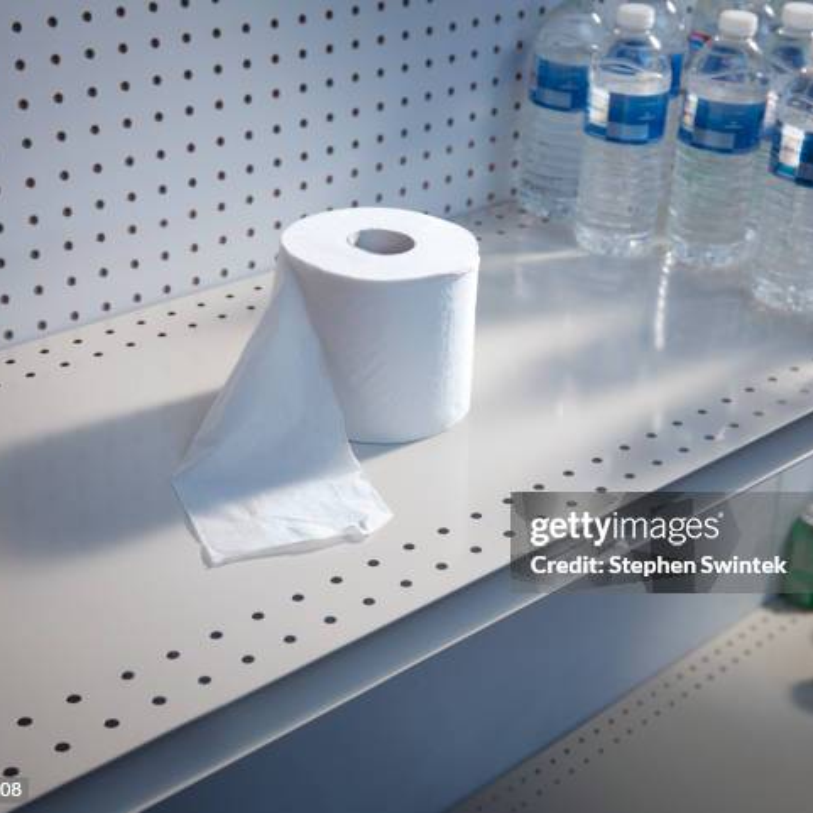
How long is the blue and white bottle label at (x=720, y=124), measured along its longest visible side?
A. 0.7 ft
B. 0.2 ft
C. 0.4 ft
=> B
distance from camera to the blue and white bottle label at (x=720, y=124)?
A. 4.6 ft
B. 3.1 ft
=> A
